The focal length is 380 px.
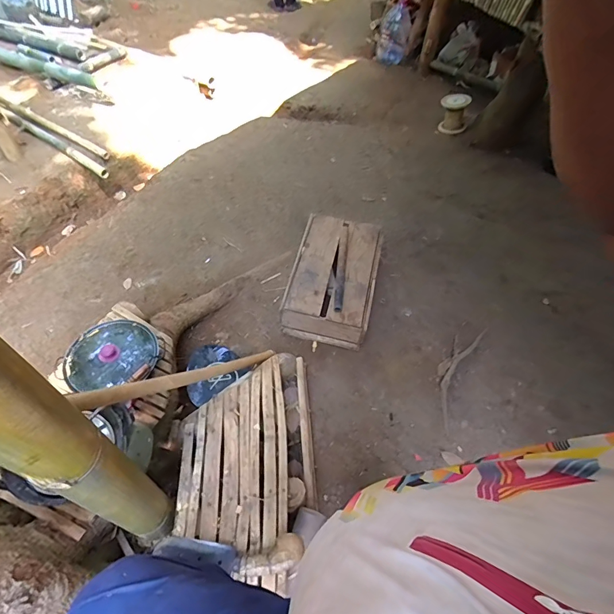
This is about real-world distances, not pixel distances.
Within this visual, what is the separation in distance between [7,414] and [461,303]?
1.71m

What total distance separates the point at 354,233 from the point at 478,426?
37.38 inches

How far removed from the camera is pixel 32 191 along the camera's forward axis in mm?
2209

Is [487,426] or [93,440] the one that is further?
[487,426]

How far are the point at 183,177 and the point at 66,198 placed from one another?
0.75 metres

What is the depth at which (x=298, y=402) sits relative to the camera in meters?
1.40

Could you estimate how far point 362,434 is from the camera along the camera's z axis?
1.43 meters

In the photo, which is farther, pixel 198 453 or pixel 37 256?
pixel 37 256

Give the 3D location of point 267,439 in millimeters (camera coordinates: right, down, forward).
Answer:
(-118, 398, 1146)

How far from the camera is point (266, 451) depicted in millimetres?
1127

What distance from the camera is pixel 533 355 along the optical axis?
1.61 metres

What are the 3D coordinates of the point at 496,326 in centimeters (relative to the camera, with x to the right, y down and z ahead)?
(85.2, 8.6, 171.0)

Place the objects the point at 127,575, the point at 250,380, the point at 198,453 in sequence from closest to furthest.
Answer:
the point at 127,575, the point at 198,453, the point at 250,380

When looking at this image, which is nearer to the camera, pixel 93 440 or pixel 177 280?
pixel 93 440

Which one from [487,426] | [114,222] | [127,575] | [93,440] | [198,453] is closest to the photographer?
[127,575]

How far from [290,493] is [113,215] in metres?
1.83

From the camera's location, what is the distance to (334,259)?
1.68 metres

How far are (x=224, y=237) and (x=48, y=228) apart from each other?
111.4cm

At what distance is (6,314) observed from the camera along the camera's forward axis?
1649mm

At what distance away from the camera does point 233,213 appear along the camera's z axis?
83.46 inches

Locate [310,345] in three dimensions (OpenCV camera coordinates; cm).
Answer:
(1.6, 16.4, 163.6)

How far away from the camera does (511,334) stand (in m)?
1.71

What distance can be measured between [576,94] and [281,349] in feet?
4.87
